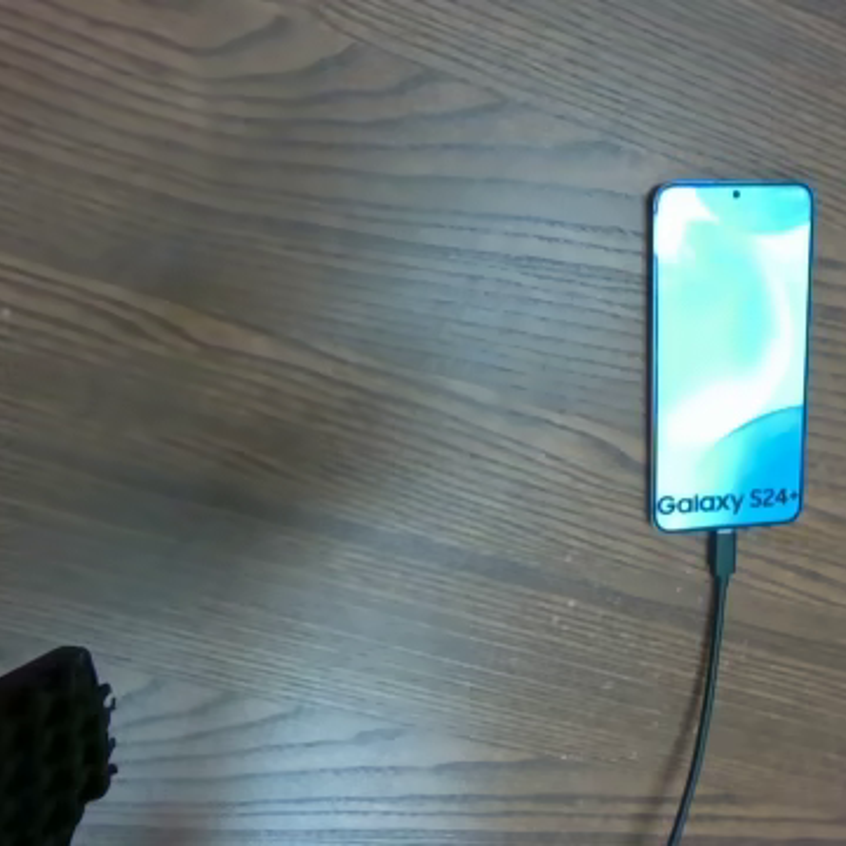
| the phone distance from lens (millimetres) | 334 |
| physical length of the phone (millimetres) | 157 |
